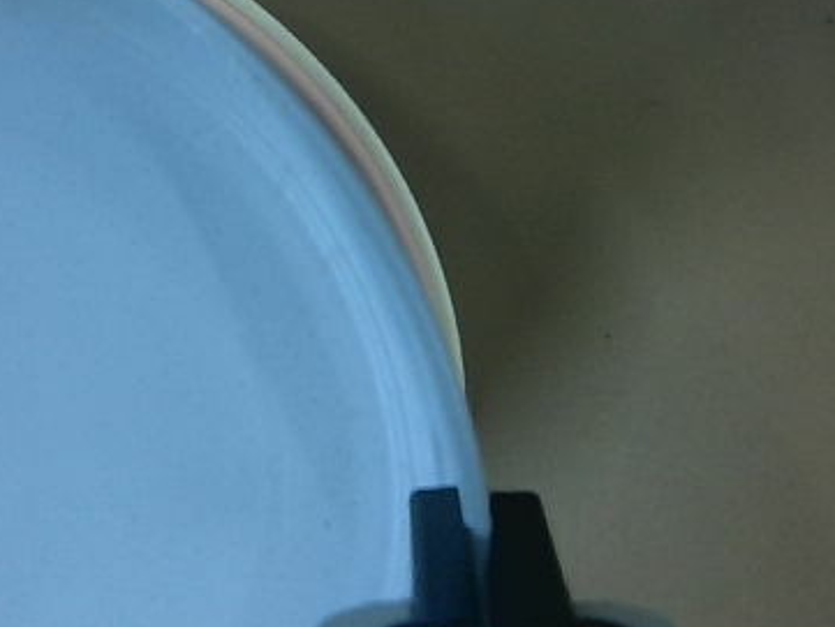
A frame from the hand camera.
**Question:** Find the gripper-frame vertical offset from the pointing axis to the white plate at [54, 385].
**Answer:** 1.5 centimeters up.

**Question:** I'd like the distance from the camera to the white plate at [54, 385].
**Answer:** 19.4 centimeters.

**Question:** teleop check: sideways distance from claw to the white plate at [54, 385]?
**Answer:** 7.3 centimeters to the left.

